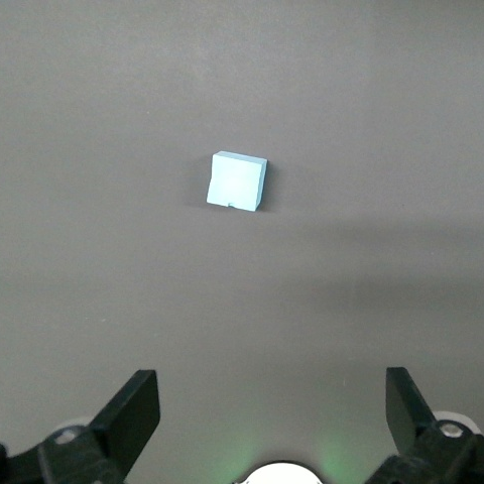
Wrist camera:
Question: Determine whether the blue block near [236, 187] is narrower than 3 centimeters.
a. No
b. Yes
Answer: a

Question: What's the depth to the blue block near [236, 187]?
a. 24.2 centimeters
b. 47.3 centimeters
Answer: b

